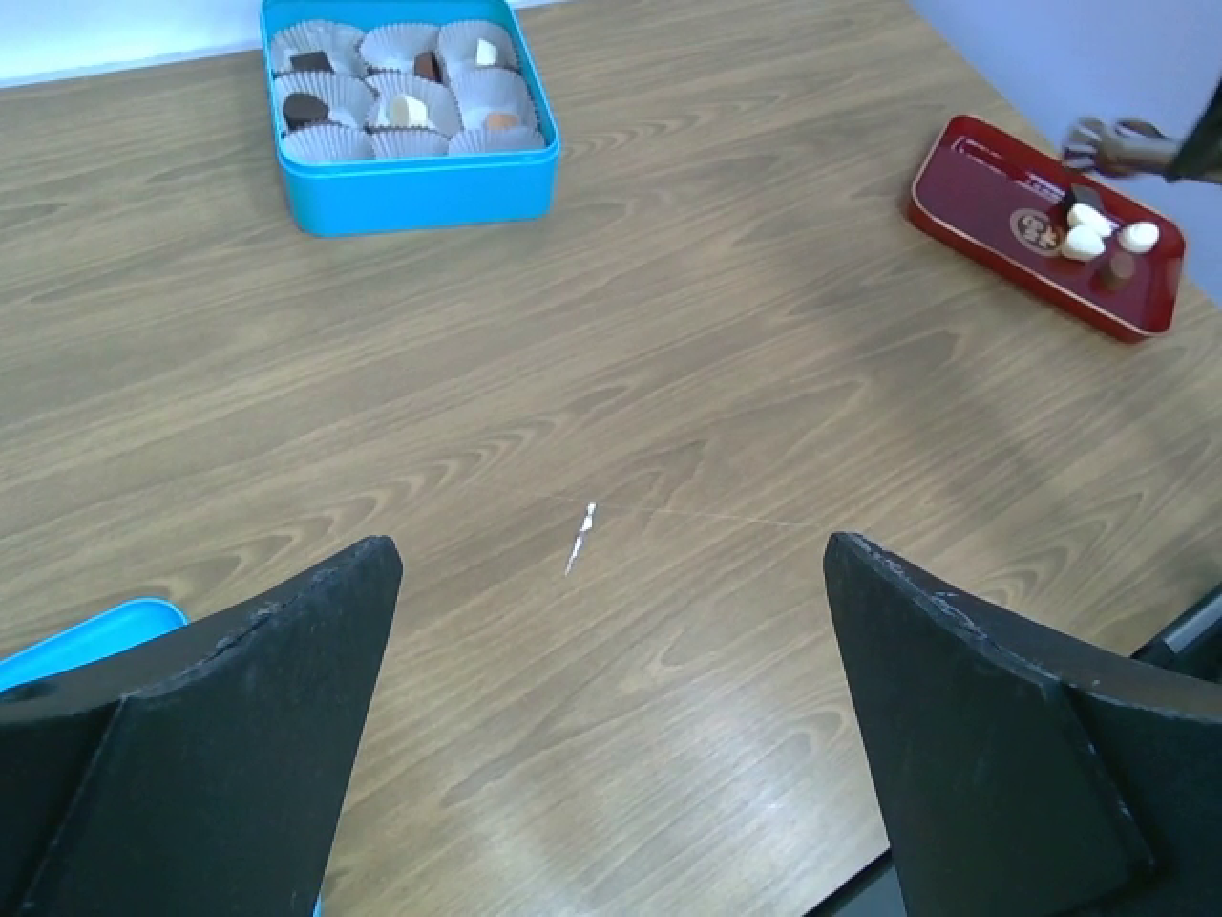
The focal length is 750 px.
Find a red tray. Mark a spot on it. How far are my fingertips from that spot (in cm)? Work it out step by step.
Where the fingertips would meet: at (607, 553), depth ≈ 14.9 cm
Red tray: at (986, 195), depth ≈ 67.1 cm
Ahead = object depth − fingertip depth = 67.1 − 14.9 = 52.2 cm
Right of the fingertips ≈ 33.6 cm
Down from the fingertips ≈ -26.1 cm
Distance = √(ahead² + right² + down²) = √(52.2² + 33.6² + (-26.1)²) = 67.3 cm
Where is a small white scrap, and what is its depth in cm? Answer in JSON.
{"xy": [587, 524], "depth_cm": 45.0}
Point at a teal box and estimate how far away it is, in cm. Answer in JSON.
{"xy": [392, 195], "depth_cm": 49.4}
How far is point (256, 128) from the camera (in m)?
0.543
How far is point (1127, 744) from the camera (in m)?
0.063
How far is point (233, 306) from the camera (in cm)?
47.2
